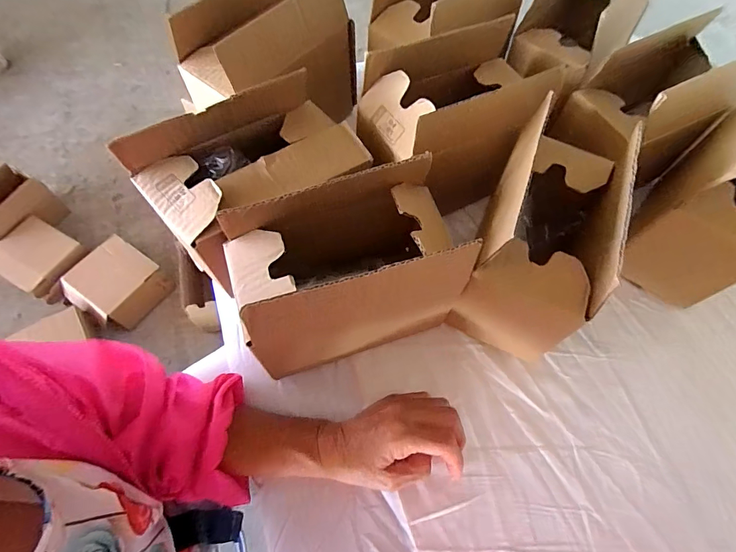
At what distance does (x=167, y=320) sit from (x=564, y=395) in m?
0.98

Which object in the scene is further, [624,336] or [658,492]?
[624,336]

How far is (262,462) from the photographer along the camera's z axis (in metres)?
0.34

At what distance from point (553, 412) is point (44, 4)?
190.9cm

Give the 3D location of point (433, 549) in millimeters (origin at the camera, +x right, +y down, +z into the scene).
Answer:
(55, 230, 335)

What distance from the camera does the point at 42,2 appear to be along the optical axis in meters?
1.34

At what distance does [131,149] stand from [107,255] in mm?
826

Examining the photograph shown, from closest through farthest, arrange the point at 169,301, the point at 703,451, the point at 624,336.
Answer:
the point at 703,451, the point at 624,336, the point at 169,301

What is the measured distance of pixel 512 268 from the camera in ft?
1.07

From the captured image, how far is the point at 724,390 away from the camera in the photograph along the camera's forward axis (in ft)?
1.32

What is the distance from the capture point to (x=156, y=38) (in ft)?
4.64

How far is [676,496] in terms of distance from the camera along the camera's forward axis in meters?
0.36

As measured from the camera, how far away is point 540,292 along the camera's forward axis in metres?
0.31

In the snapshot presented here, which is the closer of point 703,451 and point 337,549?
point 337,549

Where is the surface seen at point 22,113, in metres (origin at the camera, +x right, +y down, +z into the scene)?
(-1.063, -0.500, 1.224)

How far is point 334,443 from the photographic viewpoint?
34.3cm

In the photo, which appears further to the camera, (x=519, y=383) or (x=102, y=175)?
(x=102, y=175)

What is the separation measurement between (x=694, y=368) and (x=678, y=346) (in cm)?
2.6

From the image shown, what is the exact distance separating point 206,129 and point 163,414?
24.9 cm

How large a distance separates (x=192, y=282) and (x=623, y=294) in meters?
0.88

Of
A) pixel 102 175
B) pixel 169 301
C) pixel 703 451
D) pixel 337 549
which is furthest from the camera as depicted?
pixel 102 175

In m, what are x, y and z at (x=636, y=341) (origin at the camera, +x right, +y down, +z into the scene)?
(0.291, 0.071, 0.432)

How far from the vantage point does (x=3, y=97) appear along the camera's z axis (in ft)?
3.99
